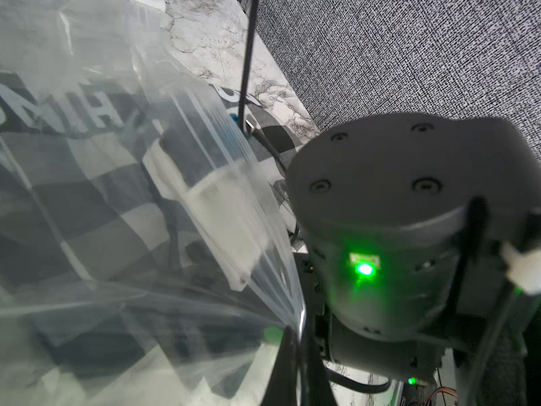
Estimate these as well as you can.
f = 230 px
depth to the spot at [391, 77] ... 40.3 cm
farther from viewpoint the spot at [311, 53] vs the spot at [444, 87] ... the spot at [311, 53]
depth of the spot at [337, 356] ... 9.8 cm
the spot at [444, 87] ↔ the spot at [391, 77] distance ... 9.1 cm
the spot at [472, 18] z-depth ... 30.9 cm
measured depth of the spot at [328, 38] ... 44.5 cm
